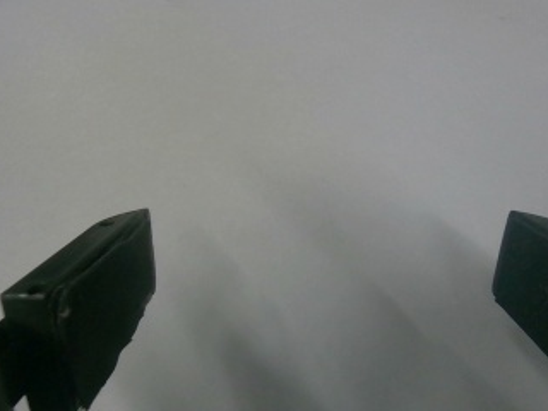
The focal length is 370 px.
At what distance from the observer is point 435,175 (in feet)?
0.500

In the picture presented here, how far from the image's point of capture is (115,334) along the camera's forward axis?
72mm

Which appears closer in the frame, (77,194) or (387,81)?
(77,194)

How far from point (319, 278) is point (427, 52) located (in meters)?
0.144

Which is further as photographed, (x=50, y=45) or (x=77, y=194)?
(x=50, y=45)

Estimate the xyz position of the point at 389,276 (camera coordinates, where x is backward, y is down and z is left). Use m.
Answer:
(-0.130, 0.025, -0.041)

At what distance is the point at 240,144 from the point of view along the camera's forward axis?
6.73 inches

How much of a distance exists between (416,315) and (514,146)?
3.63 inches

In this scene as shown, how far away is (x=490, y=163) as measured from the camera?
0.504 feet

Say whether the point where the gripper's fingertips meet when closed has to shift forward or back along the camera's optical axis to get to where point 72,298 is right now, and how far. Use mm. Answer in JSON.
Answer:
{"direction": "back", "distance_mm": 52}

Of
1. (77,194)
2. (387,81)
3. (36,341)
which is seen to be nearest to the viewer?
(36,341)

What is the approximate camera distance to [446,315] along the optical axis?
0.396 feet

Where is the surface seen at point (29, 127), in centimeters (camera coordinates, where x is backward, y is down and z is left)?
(-19.0, -3.9, 12.3)

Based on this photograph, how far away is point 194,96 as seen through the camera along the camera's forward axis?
0.192m

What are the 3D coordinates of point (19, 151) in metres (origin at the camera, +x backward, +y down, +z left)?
(-0.181, -0.026, 0.122)

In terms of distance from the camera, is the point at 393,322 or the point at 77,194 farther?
the point at 77,194

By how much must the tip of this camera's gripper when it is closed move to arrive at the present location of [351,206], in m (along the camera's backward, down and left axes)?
(-0.036, -0.006, -0.019)

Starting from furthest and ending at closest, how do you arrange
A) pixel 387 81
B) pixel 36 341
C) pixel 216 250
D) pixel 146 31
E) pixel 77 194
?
pixel 146 31 > pixel 387 81 > pixel 77 194 > pixel 216 250 > pixel 36 341

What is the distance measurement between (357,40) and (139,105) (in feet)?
0.408

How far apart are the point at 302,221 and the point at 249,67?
0.334 feet

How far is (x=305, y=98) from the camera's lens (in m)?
0.185

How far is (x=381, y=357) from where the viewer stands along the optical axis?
0.115m

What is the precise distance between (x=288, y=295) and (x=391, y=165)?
0.072 meters

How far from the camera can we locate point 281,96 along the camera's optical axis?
18.7 cm

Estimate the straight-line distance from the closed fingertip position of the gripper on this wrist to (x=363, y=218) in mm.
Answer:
39

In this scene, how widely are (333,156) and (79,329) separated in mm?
124

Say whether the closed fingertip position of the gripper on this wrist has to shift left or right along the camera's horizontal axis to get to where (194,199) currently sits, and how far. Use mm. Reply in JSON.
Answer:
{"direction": "left", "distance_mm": 45}
